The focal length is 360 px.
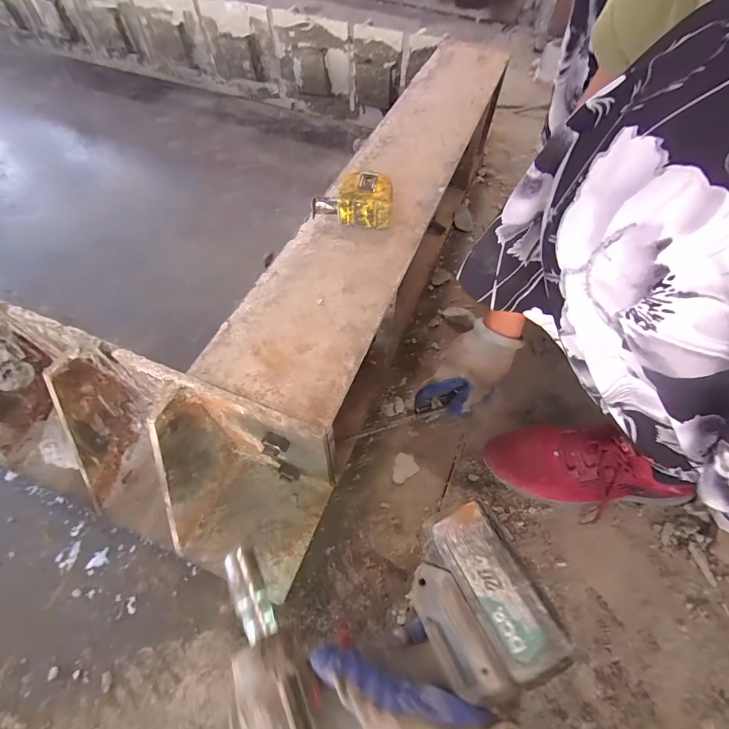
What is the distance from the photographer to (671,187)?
0.377ft

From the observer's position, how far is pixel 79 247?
70.6 centimetres

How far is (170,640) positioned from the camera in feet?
1.272

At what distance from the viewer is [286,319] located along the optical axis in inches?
14.42

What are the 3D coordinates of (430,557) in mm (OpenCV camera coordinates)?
(50, 144, 272)

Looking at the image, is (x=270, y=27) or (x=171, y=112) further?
(x=171, y=112)

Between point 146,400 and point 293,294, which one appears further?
point 146,400

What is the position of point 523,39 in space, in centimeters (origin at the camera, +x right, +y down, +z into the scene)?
(55.0, -112.9, 125.8)

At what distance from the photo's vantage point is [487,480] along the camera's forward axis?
481 millimetres

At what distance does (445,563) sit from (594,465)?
272 millimetres

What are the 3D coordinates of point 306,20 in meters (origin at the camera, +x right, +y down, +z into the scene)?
(-0.129, -0.760, 0.801)

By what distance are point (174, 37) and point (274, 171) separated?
0.460 m

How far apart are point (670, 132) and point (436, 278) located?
0.563m

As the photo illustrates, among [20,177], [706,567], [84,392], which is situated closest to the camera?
[84,392]

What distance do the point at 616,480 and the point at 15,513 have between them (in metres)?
0.724

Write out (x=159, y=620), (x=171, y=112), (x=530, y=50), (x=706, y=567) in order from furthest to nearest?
1. (x=530, y=50)
2. (x=171, y=112)
3. (x=706, y=567)
4. (x=159, y=620)

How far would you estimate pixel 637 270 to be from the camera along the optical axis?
132 mm

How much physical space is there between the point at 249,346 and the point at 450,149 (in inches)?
16.82

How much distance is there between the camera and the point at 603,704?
1.224ft

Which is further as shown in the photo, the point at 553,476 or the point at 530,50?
the point at 530,50

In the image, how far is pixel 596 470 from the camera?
43.0 cm

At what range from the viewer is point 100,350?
1.133 feet

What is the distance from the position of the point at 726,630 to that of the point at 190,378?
0.640 metres
